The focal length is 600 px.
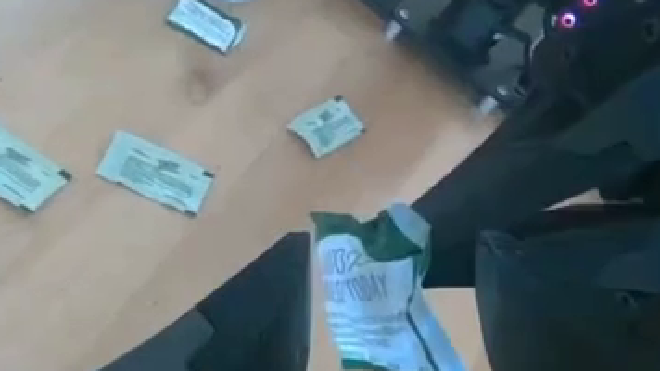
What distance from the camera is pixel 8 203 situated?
0.303 metres

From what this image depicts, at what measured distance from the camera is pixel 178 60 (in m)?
0.409

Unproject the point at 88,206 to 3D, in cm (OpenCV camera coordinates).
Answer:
(-13.0, 1.1, 32.2)

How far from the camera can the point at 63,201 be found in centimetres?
31.8

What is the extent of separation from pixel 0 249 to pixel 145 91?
13.5 cm

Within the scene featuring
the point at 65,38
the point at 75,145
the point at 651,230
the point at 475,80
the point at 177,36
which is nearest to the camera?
the point at 651,230

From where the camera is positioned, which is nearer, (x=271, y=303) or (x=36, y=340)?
(x=271, y=303)

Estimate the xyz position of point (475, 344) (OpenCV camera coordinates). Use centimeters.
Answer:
(9.4, 10.3, 39.1)

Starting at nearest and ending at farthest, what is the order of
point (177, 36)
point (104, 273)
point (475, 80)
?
point (104, 273)
point (177, 36)
point (475, 80)

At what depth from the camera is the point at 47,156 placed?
0.327 m

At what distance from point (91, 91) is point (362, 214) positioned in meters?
0.189

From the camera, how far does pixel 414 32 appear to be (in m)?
0.529

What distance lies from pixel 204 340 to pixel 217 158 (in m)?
0.318

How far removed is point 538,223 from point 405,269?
33mm

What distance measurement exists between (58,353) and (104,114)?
0.145 metres

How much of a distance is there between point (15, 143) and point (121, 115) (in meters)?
0.063

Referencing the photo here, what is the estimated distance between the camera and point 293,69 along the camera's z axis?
1.492 ft

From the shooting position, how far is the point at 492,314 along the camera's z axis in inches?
3.83

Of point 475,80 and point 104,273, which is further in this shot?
point 475,80

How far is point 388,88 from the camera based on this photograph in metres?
0.495

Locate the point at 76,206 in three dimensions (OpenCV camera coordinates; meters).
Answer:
(-0.135, 0.011, 0.320)

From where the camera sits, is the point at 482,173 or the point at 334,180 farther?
the point at 334,180

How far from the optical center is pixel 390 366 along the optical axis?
131 millimetres
